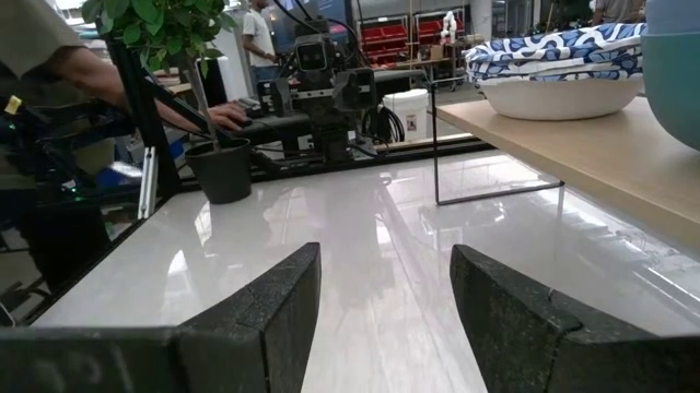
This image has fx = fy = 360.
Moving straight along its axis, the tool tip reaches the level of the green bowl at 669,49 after 4.3 inches.
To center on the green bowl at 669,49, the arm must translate right.
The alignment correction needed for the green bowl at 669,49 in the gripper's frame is 6.3 inches to the right and 2.5 inches up.
